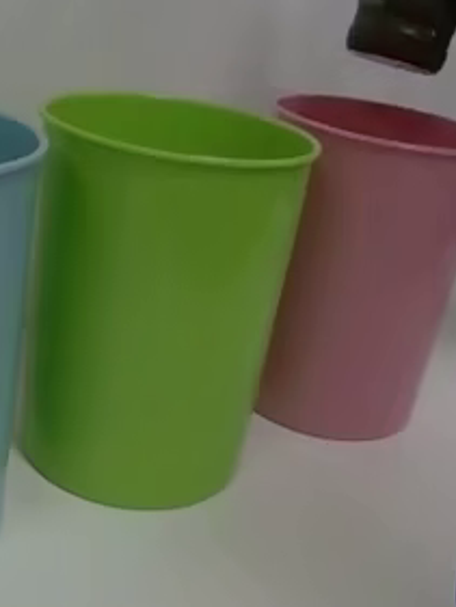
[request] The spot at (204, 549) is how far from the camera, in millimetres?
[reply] approximately 463 millimetres
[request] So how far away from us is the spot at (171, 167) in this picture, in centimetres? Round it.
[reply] approximately 41 centimetres
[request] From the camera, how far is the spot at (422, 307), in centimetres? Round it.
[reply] approximately 56 centimetres
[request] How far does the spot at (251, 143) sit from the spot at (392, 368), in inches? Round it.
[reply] approximately 7 inches
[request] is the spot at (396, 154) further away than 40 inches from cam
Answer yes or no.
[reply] no
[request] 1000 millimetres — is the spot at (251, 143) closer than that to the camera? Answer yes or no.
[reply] yes
